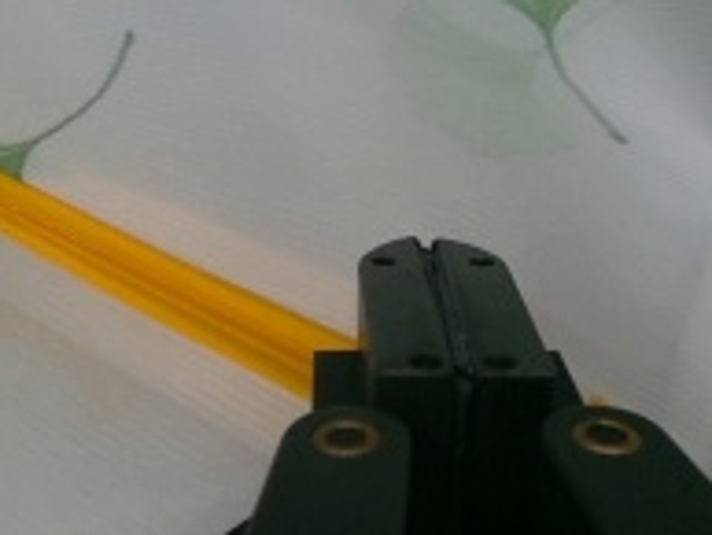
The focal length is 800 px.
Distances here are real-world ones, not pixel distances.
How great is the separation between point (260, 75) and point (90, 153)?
4.0 centimetres

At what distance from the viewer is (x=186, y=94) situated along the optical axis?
172mm

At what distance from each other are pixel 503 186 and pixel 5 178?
0.10 m

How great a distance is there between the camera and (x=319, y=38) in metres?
0.17

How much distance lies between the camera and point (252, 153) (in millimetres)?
165

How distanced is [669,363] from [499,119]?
60 millimetres

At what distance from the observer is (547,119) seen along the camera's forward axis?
0.16 meters

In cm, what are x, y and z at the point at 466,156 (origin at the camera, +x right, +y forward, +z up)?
(2.2, 15.9, 2.2)

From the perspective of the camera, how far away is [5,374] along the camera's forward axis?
0.15m

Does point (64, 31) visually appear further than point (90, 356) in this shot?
Yes

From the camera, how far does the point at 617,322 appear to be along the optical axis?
0.432 ft

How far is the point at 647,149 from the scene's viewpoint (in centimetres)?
15.1

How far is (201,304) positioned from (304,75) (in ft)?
0.18

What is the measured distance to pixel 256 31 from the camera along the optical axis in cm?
17.5

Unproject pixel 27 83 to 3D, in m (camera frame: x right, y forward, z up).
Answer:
(-0.074, 0.180, 0.042)

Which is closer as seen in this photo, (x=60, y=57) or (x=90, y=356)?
(x=90, y=356)

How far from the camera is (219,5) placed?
0.18 m

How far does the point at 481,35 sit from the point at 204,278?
0.08 m

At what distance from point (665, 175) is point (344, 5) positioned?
7.7 cm

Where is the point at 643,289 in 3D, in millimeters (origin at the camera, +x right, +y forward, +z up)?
(49, 135, -4)
